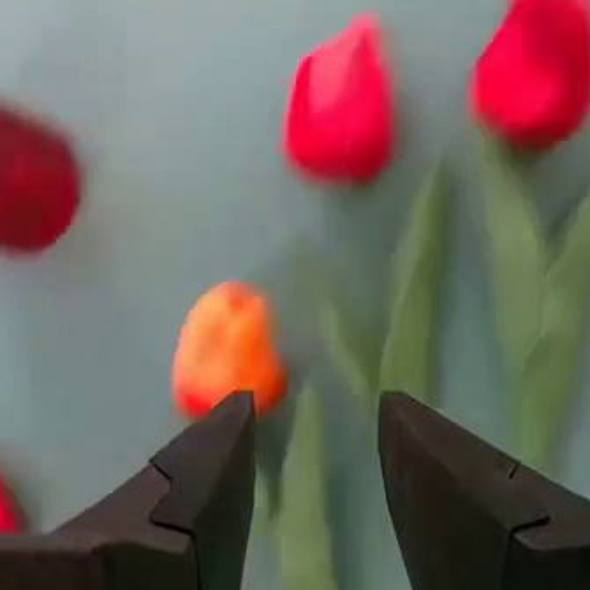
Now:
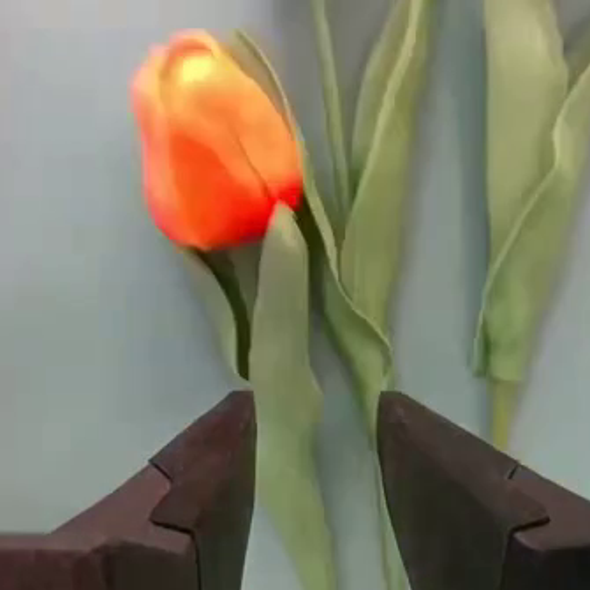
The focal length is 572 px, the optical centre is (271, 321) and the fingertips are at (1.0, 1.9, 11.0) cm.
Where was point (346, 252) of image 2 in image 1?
[377, 389]
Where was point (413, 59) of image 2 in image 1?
[424, 252]
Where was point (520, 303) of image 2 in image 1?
[534, 431]
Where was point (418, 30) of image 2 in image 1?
[427, 233]
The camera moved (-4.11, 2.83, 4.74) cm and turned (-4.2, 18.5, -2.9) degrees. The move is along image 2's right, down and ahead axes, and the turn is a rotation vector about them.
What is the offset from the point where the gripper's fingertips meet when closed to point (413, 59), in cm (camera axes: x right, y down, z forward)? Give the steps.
Match in image 1: (424, 252)
Lens distortion: small
Without the rotation = (424, 252) rotated by (4.2, -18.5, 2.9) degrees = (241, 215)
Parallax in x = 241 - 413 = -172 px
Pixels from centre = 241 - 271 = -30 px
Depth = (focal length * move right - pixels from centre * move ahead) / parallax = (572 * (-4.11) - (-30) * 4.74) / (-172) = (-2350.92 - (-142.2)) / (-172) = -2208.72 / (-172) = 12.8 cm
Right of the camera = (x - centre x) * depth / focal length = (413 - 271) * 12.8 / 572 = 3.2 cm
Down from the camera = (y - centre y) * depth / focal length = (59 - 321) * 12.8 / 572 = -5.9 cm
From the fingertips = (right, down, depth) - fingertips = (3.2, -5.9, 12.8) - (1.0, 1.9, 11.0) = (2.2, -7.8, 1.8) cm
Between the fingers? no
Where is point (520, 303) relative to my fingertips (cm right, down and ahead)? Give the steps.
Match in image 1: (534, 431)
Lens distortion: small
Without the rotation = (534, 431) rotated by (4.2, -18.5, 2.9) degrees = (327, 388)
Parallax in x = 327 - 520 = -193 px
Pixels from centre = 327 - 271 = 56 px
Depth = (focal length * move right - pixels from centre * move ahead) / parallax = (572 * (-4.11) - 56 * 4.74) / (-193) = (-2350.92 - 265.44) / (-193) = -2616.36 / (-193) = 13.6 cm
Right of the camera = (x - centre x) * depth / focal length = (520 - 271) * 13.6 / 572 = 5.9 cm
Down from the camera = (y - centre y) * depth / focal length = (303 - 321) * 13.6 / 572 = -0.4 cm
From the fingertips = (right, down, depth) - fingertips = (5.9, -0.4, 13.6) - (1.0, 1.9, 11.0) = (4.9, -2.3, 2.6) cm
Between the fingers? no
